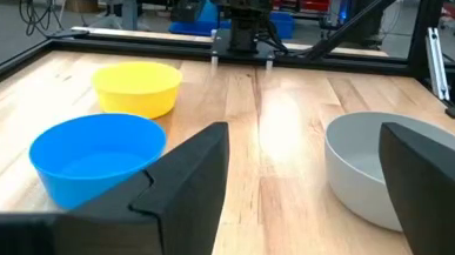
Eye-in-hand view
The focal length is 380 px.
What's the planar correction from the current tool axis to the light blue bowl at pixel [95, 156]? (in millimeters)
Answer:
It's 200 mm to the left and 163 mm down.
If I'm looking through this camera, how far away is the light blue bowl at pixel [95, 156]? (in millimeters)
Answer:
Estimated at 404 mm.
